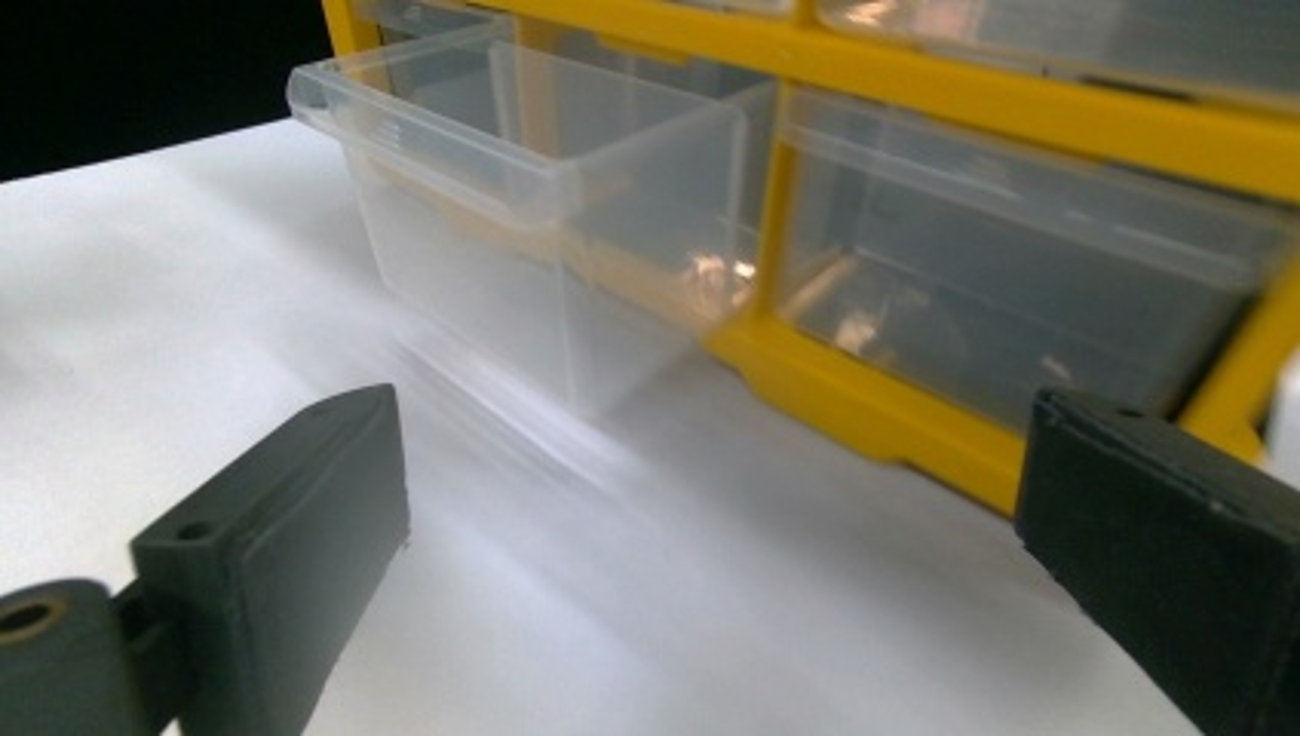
How far back from the lens is the organizer at (547, 170)?
A: 5.7 in B: 9.5 in
Answer: A
How wide is the organizer at (547, 170) from the gripper's point of view?
A: 1.3 in B: 10.1 in C: 2.6 in D: 5.2 in
Answer: D
